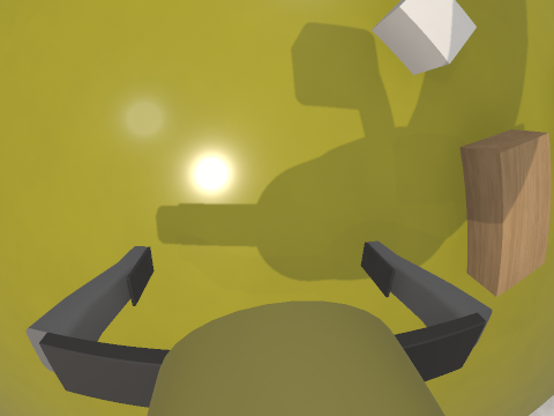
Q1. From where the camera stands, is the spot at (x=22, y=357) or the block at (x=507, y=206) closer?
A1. The block at (x=507, y=206).

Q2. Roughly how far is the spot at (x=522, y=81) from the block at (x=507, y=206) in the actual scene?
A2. ~0.112 m.

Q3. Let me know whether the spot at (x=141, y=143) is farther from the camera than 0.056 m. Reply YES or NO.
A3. YES.

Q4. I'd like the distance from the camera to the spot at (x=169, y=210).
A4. ~0.148 m.

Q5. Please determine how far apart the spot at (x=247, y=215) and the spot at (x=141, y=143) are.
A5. ~0.072 m.

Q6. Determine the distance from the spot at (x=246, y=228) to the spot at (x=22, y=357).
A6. ~0.303 m.

